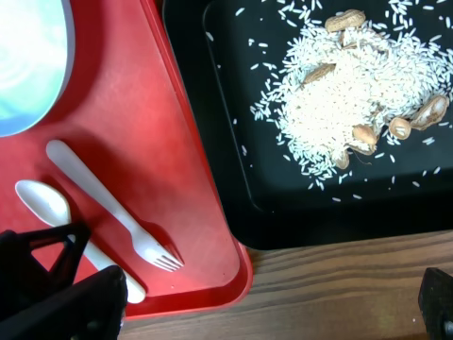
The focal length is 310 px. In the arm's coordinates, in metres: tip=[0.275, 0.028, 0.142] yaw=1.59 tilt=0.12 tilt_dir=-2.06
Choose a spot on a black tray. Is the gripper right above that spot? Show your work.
Black tray: at (282, 215)
Going straight down, the gripper lands at: (293, 144)
Gap right in the image: about -0.007 m
Gap up in the image: about -0.063 m
Image right, in the arm's axes = (cos(yaw), sin(yaw)) = (cos(1.59), sin(1.59)) = (-0.019, 1.000)
Image up, in the arm's axes = (-sin(yaw), cos(yaw)) = (-1.000, -0.019)
Move = gap right * image right + gap up * image up = -0.007 * (-0.019, 1.000) + (-0.063) * (-1.000, -0.019) = (0.063, -0.006) m
New position = tip + move = (0.275, 0.028) + (0.063, -0.006) = (0.338, 0.022) m
Distance to move = sqrt(0.063^2 + (-0.006)^2) = 0.063 m
Lined up (within 0.02 m)? 0.063 >= 0.02, so no
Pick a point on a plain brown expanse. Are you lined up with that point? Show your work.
Plain brown expanse: at (335, 292)
Going straight down, the gripper lands at: (293, 144)
Gap right in the image: about 0.043 m
Gap up in the image: about -0.144 m
Image right, in the arm's axes = (cos(yaw), sin(yaw)) = (cos(1.59), sin(1.59)) = (-0.019, 1.000)
Image up, in the arm's axes = (-sin(yaw), cos(yaw)) = (-1.000, -0.019)
Move = gap right * image right + gap up * image up = 0.043 * (-0.019, 1.000) + (-0.144) * (-1.000, -0.019) = (0.143, 0.046) m
New position = tip + move = (0.275, 0.028) + (0.143, 0.046) = (0.418, 0.074) m
Distance to move = sqrt(0.143^2 + 0.046^2) = 0.150 m
Lined up (within 0.02 m)? 0.150 >= 0.02, so no
